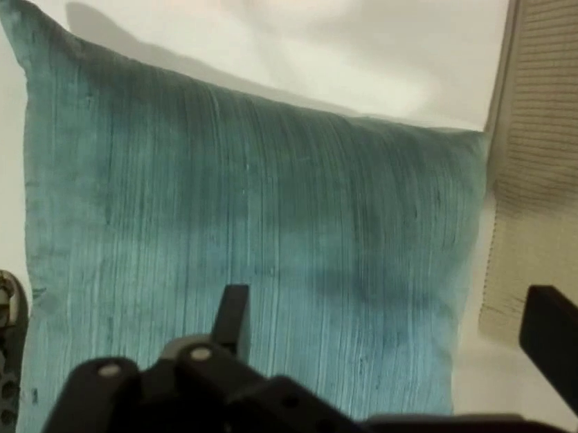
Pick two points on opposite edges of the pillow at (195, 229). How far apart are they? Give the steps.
Physical size: about 29.4 cm
Endpoints: (26, 234), (476, 221)
Size in pixels = sqrt((476 - 26)^2 + (234 - 221)^2) = 450 px
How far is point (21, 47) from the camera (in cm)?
25.0
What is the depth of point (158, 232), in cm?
25.3
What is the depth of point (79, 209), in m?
0.247
